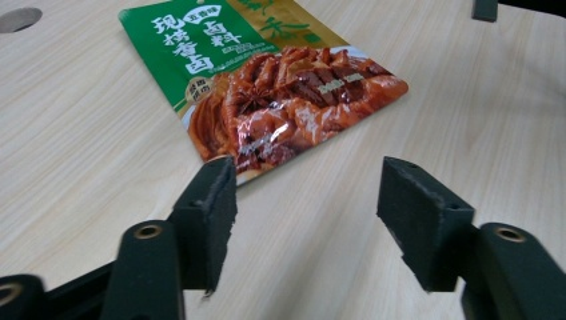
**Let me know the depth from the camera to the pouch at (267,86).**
About 0.222 meters

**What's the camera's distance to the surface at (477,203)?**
About 0.175 meters

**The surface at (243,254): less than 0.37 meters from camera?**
Yes

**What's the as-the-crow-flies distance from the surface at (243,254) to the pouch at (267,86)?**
About 0.125 meters

